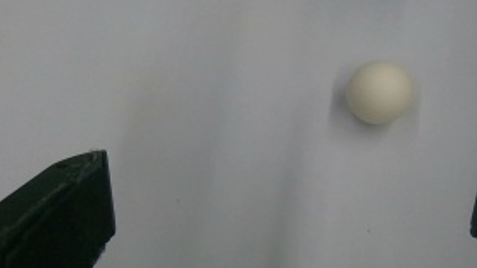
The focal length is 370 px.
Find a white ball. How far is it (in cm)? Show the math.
Location: (381, 90)
Edge pixels: (347, 93), (413, 93)
Span in pixels = 413 − 347 = 66 px
Actual span ≈ 3.8 cm
Distance from the camera = focal length × actual span / span in pixels = 370 × 3.8 / 66 = 21.3 cm
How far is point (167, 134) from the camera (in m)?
0.266
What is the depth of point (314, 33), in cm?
27.2
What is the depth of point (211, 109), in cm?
26.7
